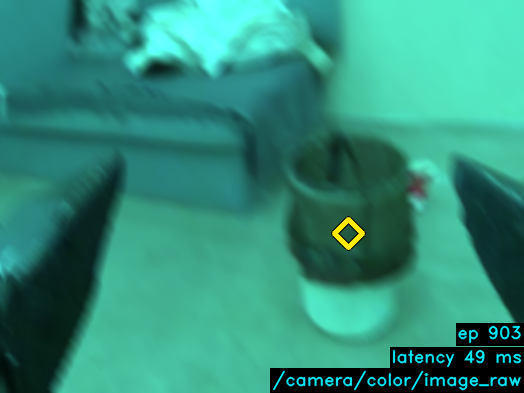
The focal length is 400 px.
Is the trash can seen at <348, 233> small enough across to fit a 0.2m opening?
No
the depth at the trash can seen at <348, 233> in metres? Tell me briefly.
Relative to the camera, the trash can seen at <348, 233> sits at a depth of 0.69m.
